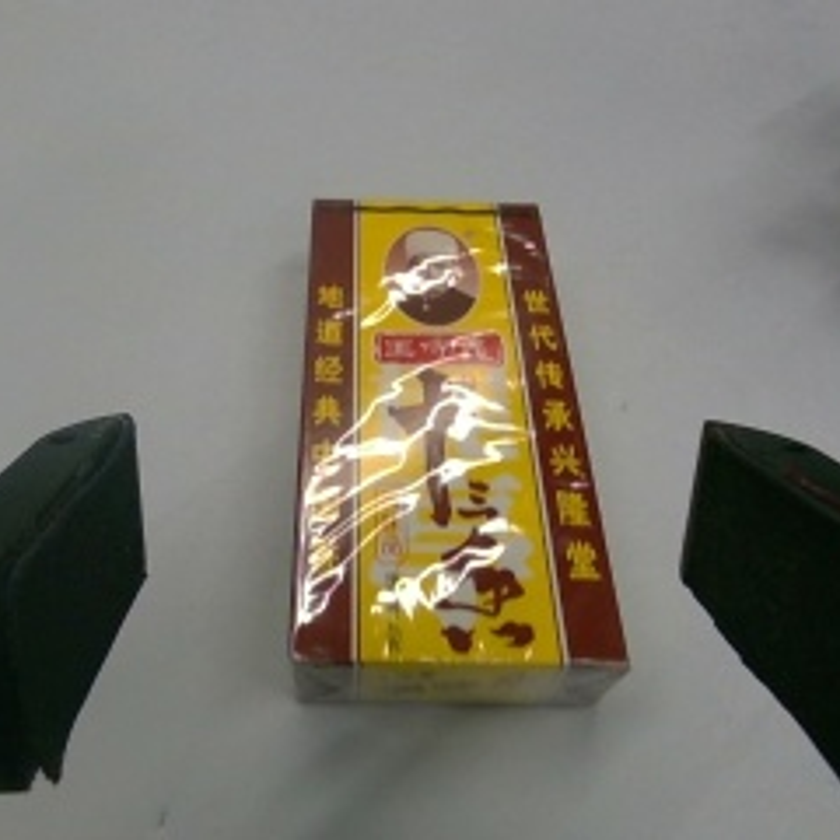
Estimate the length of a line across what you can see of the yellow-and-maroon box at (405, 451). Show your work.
Real span ≈ 7.6 cm
Edges: (302, 451), (586, 451)
Span in the image = 586 - 302 = 284 px
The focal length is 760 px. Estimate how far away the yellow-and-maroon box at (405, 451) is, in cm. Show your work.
Depth = focal length × real span / span in the image = 760 × 7.6 / 284 = 20.3 cm
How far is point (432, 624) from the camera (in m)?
0.177
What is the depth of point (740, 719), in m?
0.199
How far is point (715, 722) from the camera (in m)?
0.199
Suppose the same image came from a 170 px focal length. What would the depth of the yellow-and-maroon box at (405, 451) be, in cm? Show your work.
Depth = focal length × real span / span in the image = 170 × 7.6 / 284 = 4.5 cm
